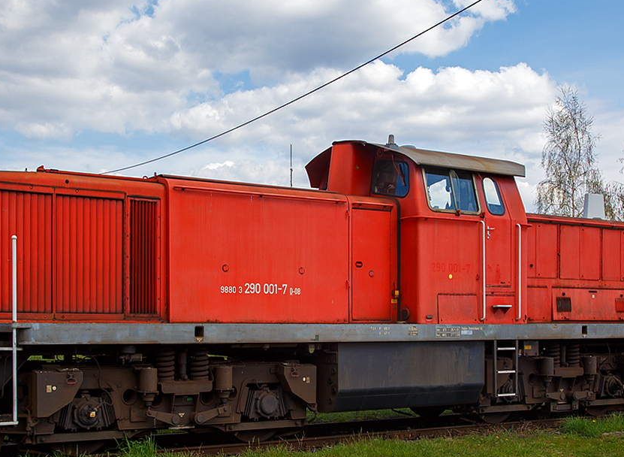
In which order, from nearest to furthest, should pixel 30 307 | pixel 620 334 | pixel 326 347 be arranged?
pixel 30 307 → pixel 326 347 → pixel 620 334

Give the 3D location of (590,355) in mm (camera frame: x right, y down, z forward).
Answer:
(4455, 2048, 11558)

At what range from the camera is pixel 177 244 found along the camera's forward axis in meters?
8.32

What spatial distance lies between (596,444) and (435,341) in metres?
2.32

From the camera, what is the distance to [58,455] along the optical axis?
719 centimetres

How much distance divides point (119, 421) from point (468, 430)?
16.4 feet

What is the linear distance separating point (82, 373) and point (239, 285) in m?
2.17

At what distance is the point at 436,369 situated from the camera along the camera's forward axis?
382 inches

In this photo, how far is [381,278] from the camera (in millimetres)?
9832

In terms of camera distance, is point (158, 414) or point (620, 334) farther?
point (620, 334)

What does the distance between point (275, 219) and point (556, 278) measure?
16.5 ft

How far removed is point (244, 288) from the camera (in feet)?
28.7

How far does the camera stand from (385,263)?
32.4 ft

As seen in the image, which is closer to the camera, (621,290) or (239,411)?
(239,411)

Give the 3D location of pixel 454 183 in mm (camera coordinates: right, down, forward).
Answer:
(1997, -623, 10096)

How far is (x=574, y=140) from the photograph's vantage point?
29950 mm

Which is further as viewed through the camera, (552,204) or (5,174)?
(552,204)

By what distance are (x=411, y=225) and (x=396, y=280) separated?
80 cm

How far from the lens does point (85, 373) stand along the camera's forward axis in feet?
25.0

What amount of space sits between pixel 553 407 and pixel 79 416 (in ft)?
24.1

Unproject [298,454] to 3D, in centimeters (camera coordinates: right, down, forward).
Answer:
(-15, 254, 784)

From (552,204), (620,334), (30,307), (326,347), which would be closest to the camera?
(30,307)

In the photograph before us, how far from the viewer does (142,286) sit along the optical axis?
8172 mm
